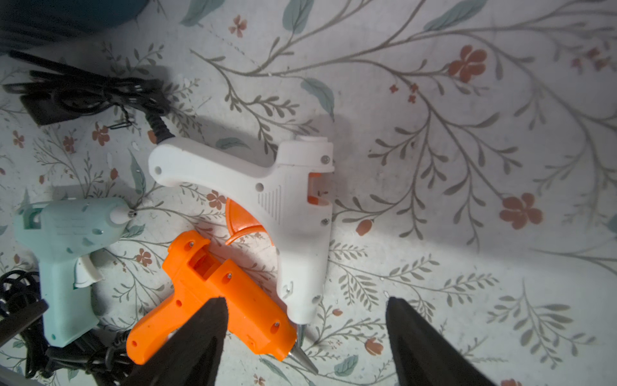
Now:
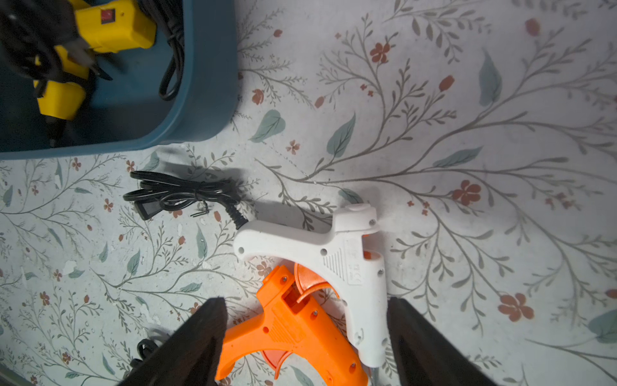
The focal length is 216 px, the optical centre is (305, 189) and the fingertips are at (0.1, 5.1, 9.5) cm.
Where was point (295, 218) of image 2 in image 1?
[247, 128]
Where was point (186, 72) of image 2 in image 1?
out of view
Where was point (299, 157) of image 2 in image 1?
[248, 39]
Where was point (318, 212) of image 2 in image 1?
[277, 116]
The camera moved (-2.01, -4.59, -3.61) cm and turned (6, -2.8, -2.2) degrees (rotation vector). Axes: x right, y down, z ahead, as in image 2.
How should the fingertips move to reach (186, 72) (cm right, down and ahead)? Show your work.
Same point in image 1: out of view, so can't triangulate
Estimated depth ≈ 12.1 cm
Right of the camera ≈ -6.7 cm
Down from the camera ≈ -6.1 cm
Offset = (right, down, depth) − fingertips = (-6.7, -6.1, 12.1) − (0.1, 5.1, 9.5) = (-6.8, -11.2, 2.6) cm
Between the fingers? no
